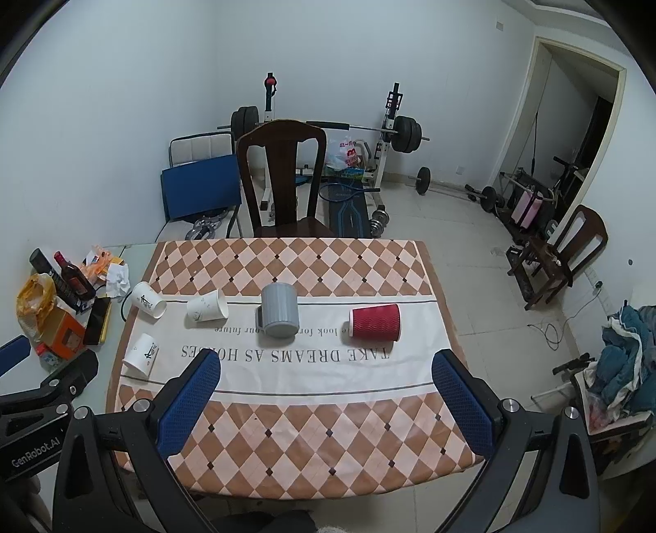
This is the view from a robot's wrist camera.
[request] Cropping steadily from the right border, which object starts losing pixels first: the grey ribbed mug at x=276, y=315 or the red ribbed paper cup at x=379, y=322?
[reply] The red ribbed paper cup
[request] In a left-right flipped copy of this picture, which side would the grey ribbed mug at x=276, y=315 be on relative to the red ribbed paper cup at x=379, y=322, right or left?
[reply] Right
